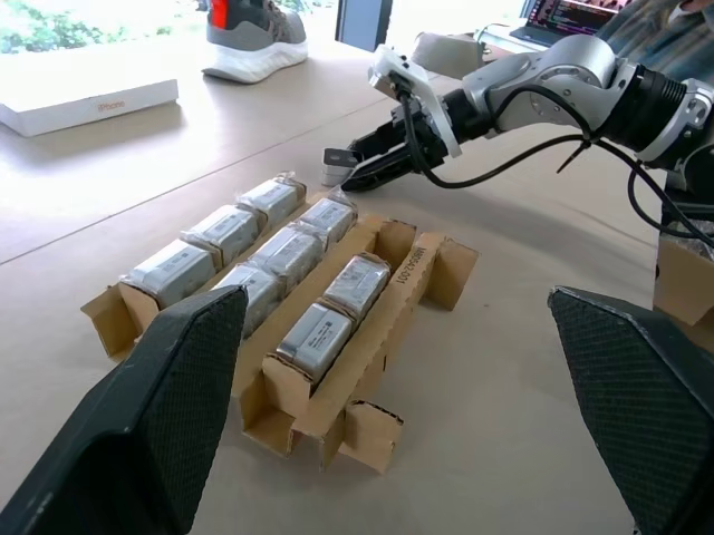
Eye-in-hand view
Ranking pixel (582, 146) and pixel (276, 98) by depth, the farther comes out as pixel (276, 98).
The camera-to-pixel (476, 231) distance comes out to 0.386 m.
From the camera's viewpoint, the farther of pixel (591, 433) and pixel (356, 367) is pixel (356, 367).
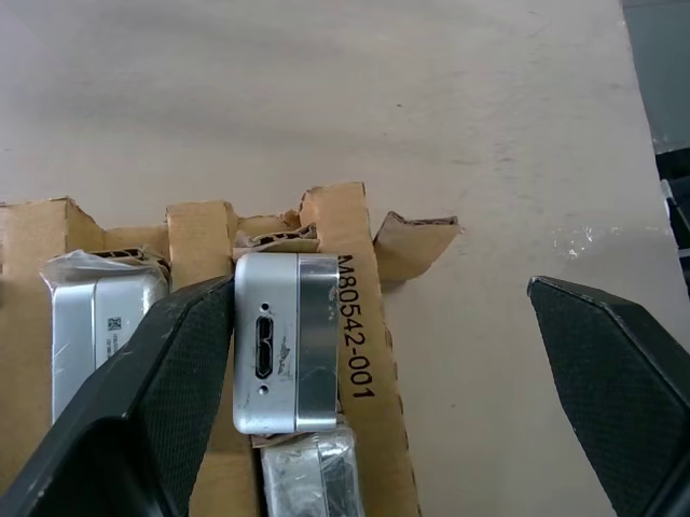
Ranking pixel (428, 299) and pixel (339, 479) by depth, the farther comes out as pixel (428, 299).
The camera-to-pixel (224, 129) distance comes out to 0.171 m.
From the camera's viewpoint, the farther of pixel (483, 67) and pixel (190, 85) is pixel (483, 67).
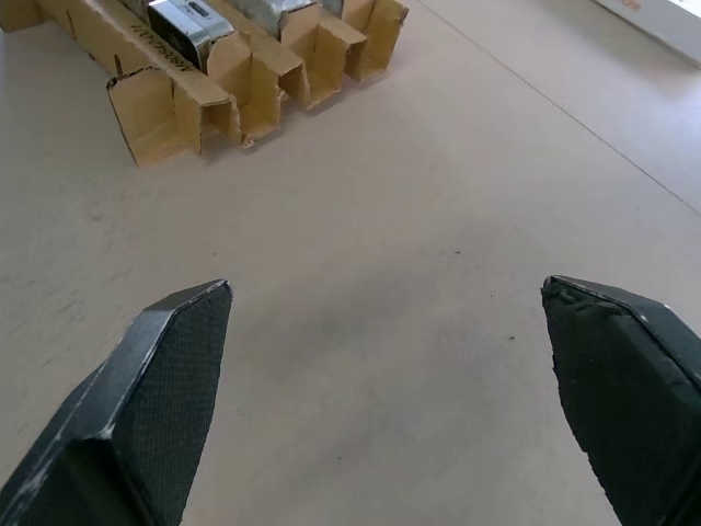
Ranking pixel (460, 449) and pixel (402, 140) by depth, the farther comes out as pixel (402, 140).
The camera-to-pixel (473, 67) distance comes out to 0.300 m.
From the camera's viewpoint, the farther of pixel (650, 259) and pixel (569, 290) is pixel (650, 259).
